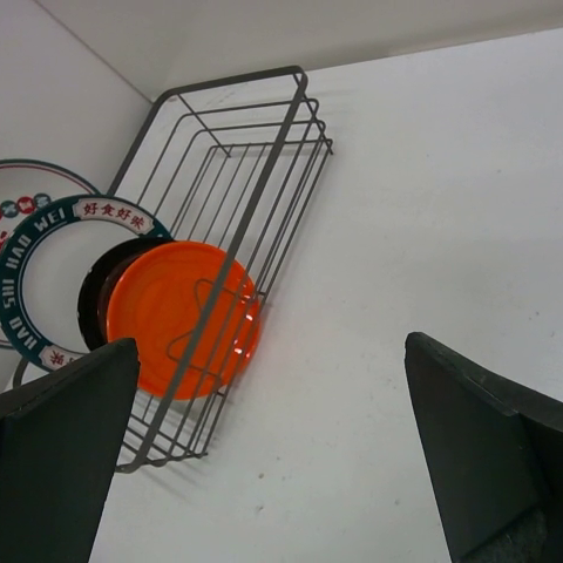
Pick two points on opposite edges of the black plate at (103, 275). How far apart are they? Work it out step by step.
Actual span: about 10.9 cm
Edges: (81, 332), (140, 238)
Span in pixels = sqrt((140 - 81)^2 + (332 - 238)^2) = 111 px
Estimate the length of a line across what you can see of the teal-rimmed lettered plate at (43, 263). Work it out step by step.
Actual span: about 18.3 cm
Edges: (12, 344), (119, 198)
Span in pixels = sqrt((119 - 12)^2 + (344 - 198)^2) = 181 px
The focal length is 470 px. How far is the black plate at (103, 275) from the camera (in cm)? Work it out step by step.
Depth = focal length * actual span / span in pixels = 470 * 10.9 / 111 = 46.2 cm
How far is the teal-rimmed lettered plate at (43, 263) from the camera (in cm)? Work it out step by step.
Depth = focal length * actual span / span in pixels = 470 * 18.3 / 181 = 47.5 cm
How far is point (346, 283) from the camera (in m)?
0.45
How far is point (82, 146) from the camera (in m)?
0.82
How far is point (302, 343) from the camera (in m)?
0.45
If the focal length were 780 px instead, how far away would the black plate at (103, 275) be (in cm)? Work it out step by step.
Depth = focal length * actual span / span in pixels = 780 * 10.9 / 111 = 76.6 cm
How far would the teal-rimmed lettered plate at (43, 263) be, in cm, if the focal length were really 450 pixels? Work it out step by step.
Depth = focal length * actual span / span in pixels = 450 * 18.3 / 181 = 45.5 cm
